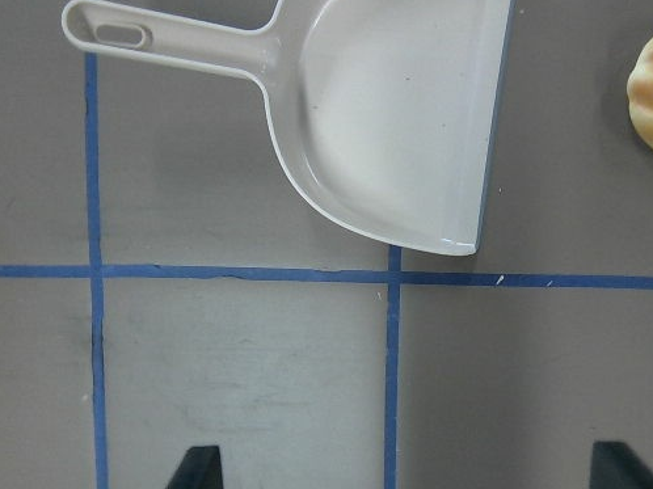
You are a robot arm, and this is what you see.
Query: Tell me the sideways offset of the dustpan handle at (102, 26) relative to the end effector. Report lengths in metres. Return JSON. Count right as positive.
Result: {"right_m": -0.191}
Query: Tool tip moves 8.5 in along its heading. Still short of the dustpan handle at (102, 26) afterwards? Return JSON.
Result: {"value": true}
